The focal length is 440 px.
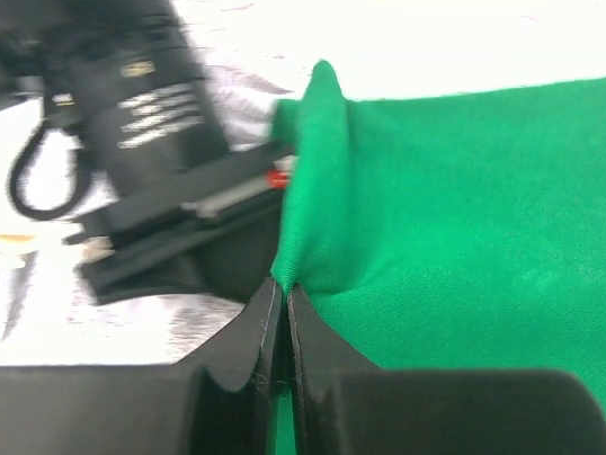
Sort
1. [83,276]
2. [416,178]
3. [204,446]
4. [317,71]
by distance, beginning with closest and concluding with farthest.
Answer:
[204,446] < [83,276] < [416,178] < [317,71]

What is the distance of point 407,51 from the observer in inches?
10.21

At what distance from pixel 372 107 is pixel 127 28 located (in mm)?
128

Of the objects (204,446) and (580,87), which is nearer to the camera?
(204,446)

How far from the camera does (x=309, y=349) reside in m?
0.086

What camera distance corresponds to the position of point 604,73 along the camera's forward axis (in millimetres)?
242

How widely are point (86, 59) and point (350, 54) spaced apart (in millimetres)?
155

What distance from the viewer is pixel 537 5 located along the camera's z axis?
25.5 cm

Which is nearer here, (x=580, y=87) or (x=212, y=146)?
(x=212, y=146)

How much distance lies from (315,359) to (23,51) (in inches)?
6.43

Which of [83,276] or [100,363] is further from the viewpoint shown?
[100,363]

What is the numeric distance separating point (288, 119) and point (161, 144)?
100mm

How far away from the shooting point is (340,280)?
0.200 metres

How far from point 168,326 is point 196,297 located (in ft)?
0.073

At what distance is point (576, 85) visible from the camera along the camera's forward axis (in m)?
0.229

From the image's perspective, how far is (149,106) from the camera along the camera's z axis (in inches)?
6.49

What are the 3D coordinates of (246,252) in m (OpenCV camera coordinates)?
(-0.024, 0.011, 0.189)

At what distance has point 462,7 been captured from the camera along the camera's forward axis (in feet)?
0.855

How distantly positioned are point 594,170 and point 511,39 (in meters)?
0.090

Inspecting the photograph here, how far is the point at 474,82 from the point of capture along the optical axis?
250mm

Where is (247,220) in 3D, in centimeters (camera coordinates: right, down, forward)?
(-2.2, -0.3, 17.7)

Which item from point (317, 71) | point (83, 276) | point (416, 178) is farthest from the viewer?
point (317, 71)

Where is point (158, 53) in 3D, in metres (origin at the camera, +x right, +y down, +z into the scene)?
(-0.055, -0.067, 0.167)
